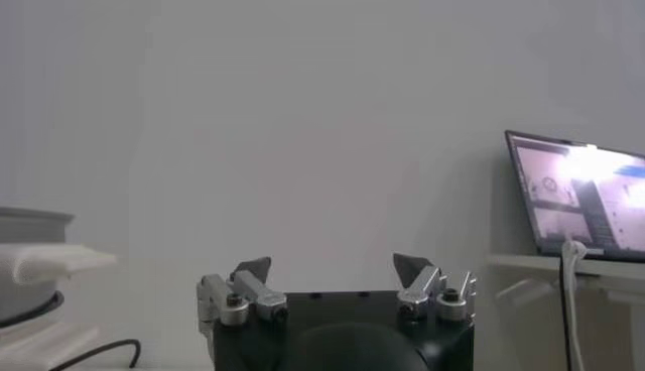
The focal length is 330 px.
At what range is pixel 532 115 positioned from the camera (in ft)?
2.416

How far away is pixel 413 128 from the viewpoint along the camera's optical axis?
2.174ft

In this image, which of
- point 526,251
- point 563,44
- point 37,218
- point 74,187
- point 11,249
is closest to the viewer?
point 11,249

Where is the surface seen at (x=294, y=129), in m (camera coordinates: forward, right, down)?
(0.608, -0.055, -0.113)

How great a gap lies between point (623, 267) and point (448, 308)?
0.373 meters

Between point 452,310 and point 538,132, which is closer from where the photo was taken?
point 452,310

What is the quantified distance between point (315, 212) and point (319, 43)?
1.072 feet

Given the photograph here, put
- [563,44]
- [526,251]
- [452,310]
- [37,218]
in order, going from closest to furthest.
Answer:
[452,310], [37,218], [526,251], [563,44]

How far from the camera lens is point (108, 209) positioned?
20.83 inches

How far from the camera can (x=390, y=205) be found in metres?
0.627

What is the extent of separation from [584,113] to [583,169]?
0.596 ft

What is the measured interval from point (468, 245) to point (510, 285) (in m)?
0.100

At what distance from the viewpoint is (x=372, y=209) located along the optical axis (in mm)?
619

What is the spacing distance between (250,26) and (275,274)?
0.455 metres

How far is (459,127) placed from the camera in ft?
2.255

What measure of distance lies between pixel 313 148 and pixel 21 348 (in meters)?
0.473

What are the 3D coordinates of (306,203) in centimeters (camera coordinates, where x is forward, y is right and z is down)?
(59.5, -3.2, 2.1)

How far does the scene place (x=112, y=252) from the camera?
0.523m

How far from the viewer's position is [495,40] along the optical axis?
0.739 metres

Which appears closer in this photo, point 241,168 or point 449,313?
point 449,313

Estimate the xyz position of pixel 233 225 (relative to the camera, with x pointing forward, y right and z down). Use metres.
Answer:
(0.564, -0.156, 0.057)

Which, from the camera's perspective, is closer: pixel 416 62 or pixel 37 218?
pixel 37 218

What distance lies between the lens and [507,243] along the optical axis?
669 mm
